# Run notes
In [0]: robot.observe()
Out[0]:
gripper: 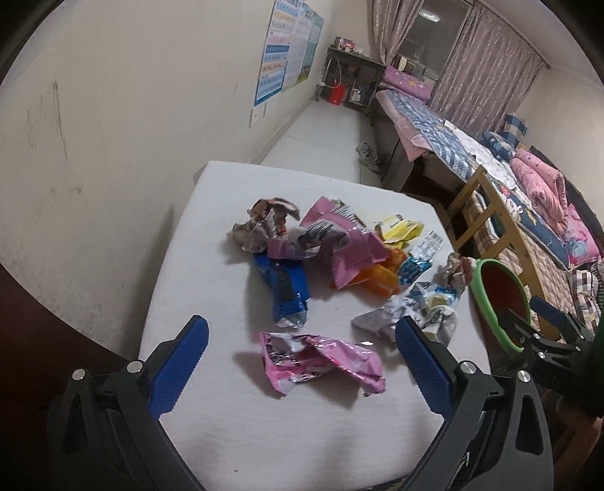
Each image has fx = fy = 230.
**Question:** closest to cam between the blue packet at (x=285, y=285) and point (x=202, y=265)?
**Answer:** The blue packet at (x=285, y=285), I think.

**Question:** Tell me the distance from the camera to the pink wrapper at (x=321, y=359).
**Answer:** It's about 23.4 centimetres away.

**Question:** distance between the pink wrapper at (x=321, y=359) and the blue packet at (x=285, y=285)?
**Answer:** About 9.0 centimetres apart.

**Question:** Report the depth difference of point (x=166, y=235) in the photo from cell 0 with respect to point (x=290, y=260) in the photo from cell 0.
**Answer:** Point (x=166, y=235) in the photo from cell 0 is 26.4 centimetres farther back.

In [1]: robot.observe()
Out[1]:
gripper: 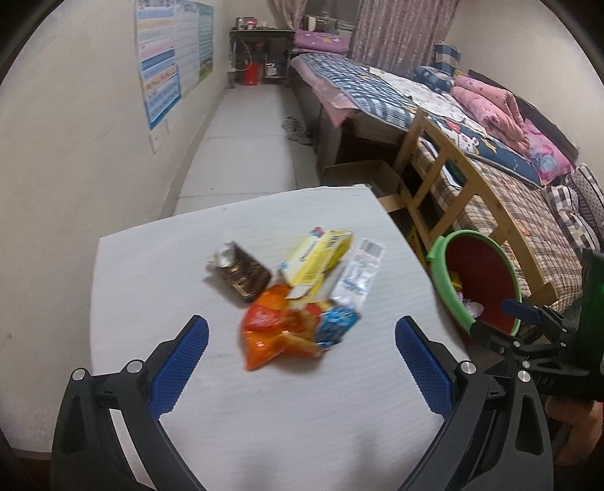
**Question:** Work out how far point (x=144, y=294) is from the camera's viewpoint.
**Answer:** Close to 27.2 centimetres.

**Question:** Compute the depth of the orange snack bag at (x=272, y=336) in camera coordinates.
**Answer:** The camera is 24.2 centimetres from the orange snack bag at (x=272, y=336).

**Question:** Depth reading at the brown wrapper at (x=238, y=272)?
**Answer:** Approximately 29.7 centimetres.

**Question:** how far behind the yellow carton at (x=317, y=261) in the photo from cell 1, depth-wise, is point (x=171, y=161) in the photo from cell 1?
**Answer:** The gap is 58.9 centimetres.

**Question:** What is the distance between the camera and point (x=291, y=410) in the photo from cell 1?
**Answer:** Point (x=291, y=410) in the photo from cell 1 sits about 22.3 centimetres away.

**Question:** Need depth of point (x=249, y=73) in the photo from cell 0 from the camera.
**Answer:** Point (x=249, y=73) in the photo from cell 0 sits about 63.8 centimetres away.

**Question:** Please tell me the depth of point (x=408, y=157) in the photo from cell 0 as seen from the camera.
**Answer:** 91.1 centimetres.

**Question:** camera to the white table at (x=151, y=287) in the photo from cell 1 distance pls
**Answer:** The camera is 28.0 centimetres from the white table at (x=151, y=287) in the photo from cell 1.

